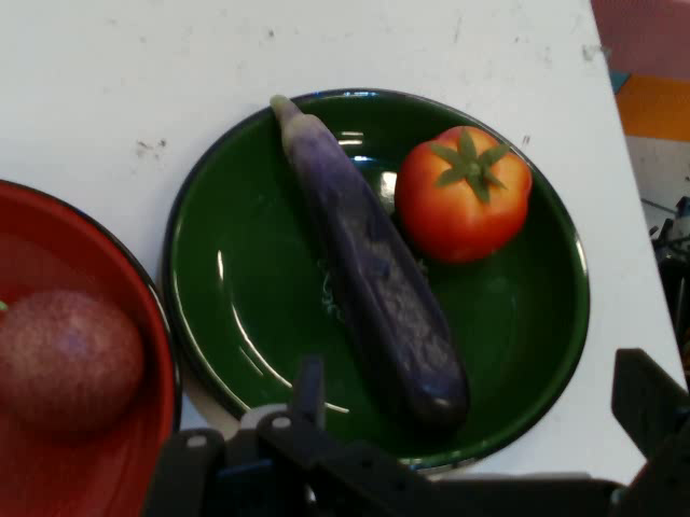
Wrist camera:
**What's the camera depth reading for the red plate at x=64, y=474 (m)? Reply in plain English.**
Around 0.302 m.

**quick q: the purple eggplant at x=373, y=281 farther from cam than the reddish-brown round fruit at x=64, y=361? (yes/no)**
Yes.

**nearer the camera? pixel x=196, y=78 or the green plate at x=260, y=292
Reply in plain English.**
The green plate at x=260, y=292 sits closer.

